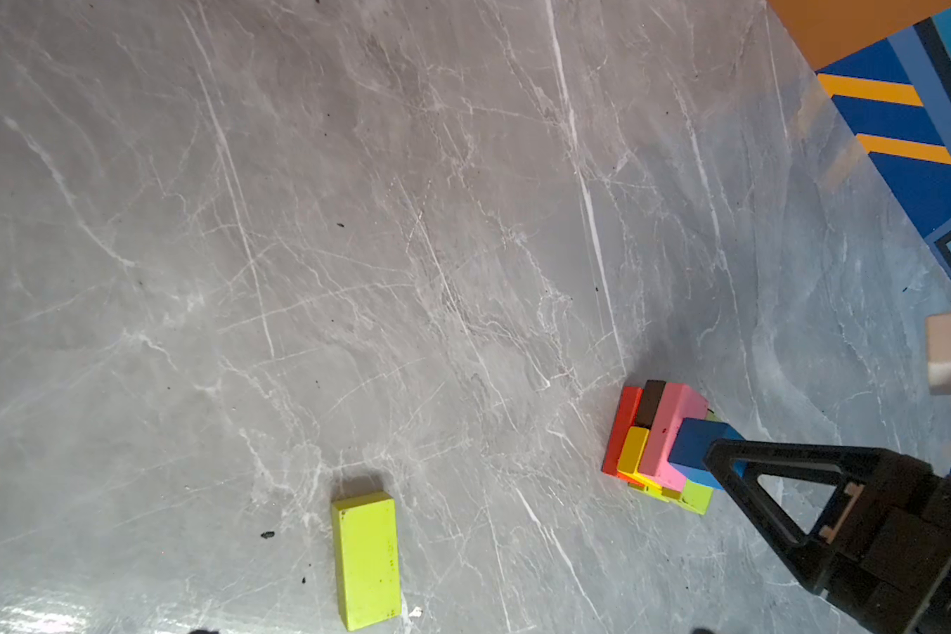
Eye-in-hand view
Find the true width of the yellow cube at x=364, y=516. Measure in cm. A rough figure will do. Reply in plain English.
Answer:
The yellow cube at x=364, y=516 is approximately 3 cm in width.
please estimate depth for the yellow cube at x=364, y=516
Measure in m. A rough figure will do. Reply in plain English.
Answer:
The distance from the camera to the yellow cube at x=364, y=516 is 0.24 m.
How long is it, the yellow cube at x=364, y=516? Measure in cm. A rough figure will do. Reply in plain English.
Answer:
The true length of the yellow cube at x=364, y=516, not its pixel size, is 6 cm.
